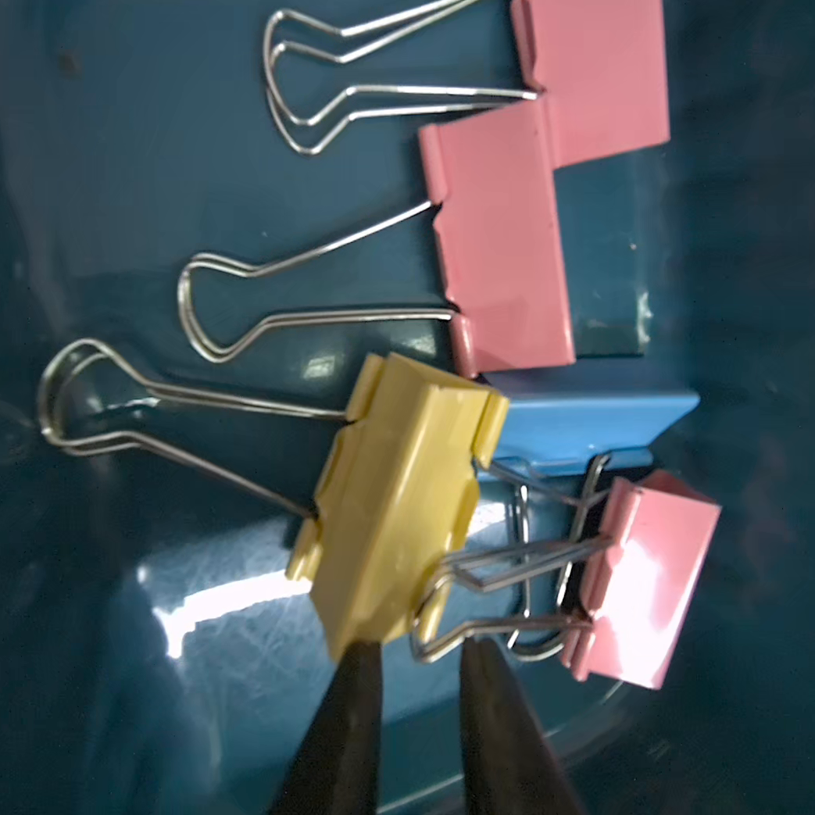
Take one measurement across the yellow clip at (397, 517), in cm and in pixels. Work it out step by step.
Actual span ≈ 3.2 cm
Edge pixels: (317, 488), (464, 542)
Span in the image = sqrt((464 - 317)^2 + (542 - 488)^2) = 157 px
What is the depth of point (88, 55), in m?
0.09
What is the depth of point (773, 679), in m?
0.13
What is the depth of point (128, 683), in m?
0.11
